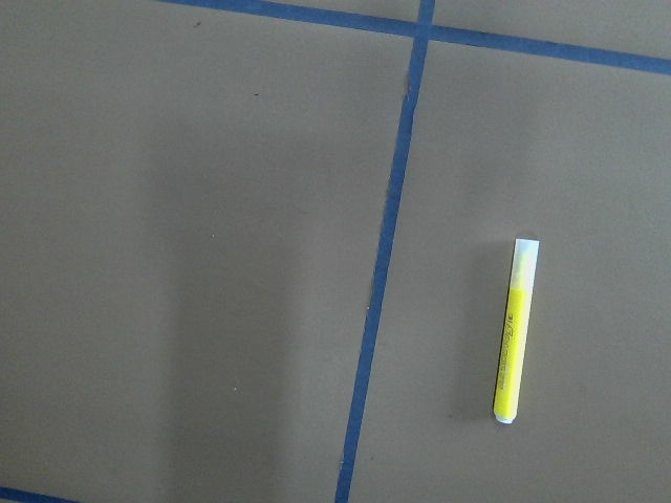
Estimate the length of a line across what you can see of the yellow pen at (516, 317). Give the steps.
Real span: about 13.3 cm
Opposite edges: (503, 422), (527, 239)
Span in the image = sqrt((527 - 503)^2 + (422 - 239)^2) = 185 px
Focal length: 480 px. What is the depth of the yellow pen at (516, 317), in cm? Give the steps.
Depth = focal length * real span / span in the image = 480 * 13.3 / 185 = 34.5 cm
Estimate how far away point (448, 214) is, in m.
0.348
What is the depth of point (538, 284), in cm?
34.8
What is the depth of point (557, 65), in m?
0.336
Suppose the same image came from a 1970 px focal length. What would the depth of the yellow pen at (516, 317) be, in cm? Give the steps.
Depth = focal length * real span / span in the image = 1970 * 13.3 / 185 = 141.6 cm
